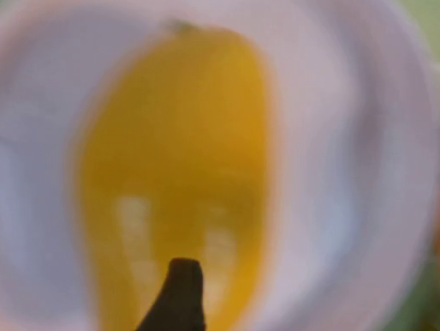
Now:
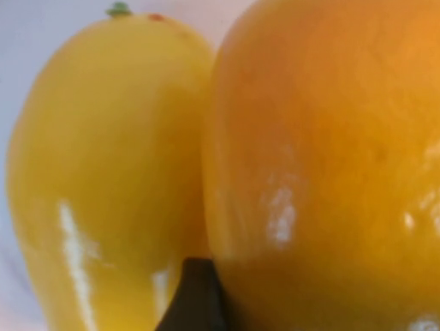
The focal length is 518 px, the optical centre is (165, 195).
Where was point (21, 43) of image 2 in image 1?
[38, 58]
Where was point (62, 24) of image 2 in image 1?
[80, 43]
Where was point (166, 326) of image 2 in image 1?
on the gripper
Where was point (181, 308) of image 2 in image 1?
on the gripper
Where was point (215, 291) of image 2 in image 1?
on the gripper
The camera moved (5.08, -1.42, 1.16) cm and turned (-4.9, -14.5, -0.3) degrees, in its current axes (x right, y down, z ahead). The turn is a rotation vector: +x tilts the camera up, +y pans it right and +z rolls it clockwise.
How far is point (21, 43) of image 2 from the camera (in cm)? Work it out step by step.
Same point in image 1: (38, 58)
Lens distortion: small
With the camera's turn undone = (38, 58) rotated by (4.9, 14.5, 0.3) degrees = (171, 14)
Parallax in x = 171 - 21 = 150 px
Pixels from centre = 171 - 165 = 6 px
Depth = (focal length × move right - pixels from centre × move ahead) / parallax = (518 × 5.08 - 6 × 1.16) / 150 = (2631.44 - 6.96) / 150 = 2624.48 / 150 = 17.5 cm
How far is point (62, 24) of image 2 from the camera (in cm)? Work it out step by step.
Same point in image 1: (80, 43)
Lens distortion: small
With the camera's turn undone = (80, 43) rotated by (4.9, 14.5, 0.3) degrees = (212, -5)
Parallax in x = 212 - 62 = 150 px
Pixels from centre = 212 - 165 = 47 px
Depth = (focal length × move right - pixels from centre × move ahead) / parallax = (518 × 5.08 - 47 × 1.16) / 150 = (2631.44 - 54.52) / 150 = 2576.92 / 150 = 17.2 cm
